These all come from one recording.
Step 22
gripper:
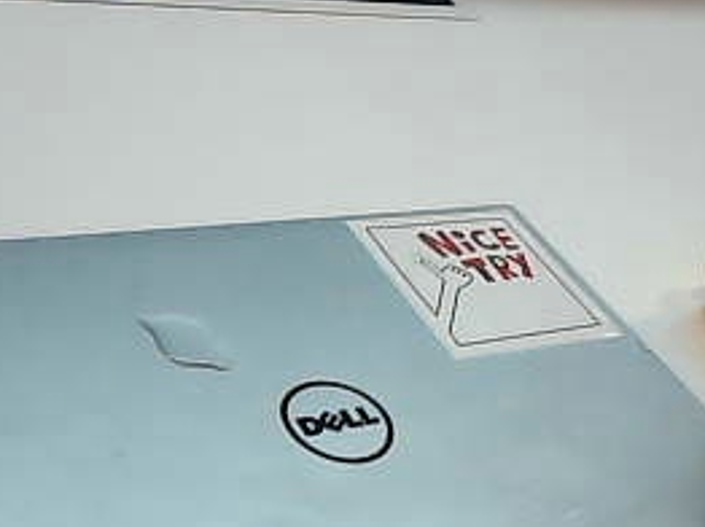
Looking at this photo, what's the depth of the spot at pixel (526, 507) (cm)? 41.1cm.
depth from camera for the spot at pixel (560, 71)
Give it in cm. 77.9cm.
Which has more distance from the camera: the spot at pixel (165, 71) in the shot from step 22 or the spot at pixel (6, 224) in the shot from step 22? The spot at pixel (165, 71) in the shot from step 22.
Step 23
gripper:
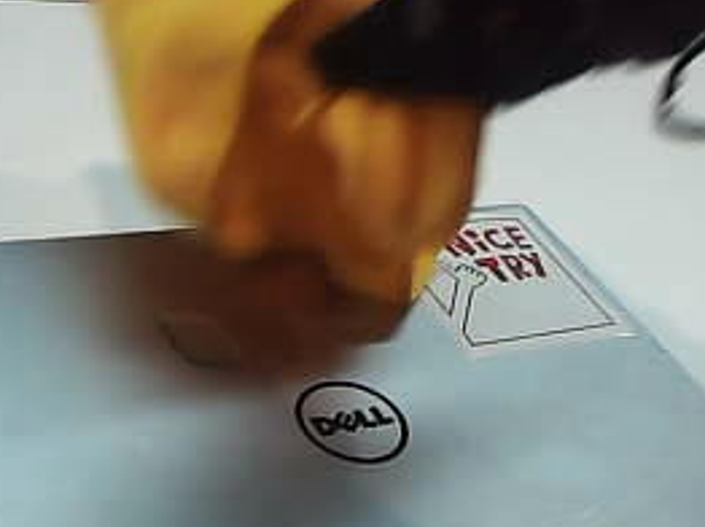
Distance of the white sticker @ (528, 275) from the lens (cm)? 52.9cm.
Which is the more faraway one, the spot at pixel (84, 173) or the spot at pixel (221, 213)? The spot at pixel (84, 173).
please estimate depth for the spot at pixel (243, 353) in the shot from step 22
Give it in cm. 43.5cm.
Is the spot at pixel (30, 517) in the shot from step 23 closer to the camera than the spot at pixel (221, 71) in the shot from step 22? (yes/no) Yes.
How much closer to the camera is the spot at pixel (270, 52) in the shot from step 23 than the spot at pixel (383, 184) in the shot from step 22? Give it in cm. 19.4cm.
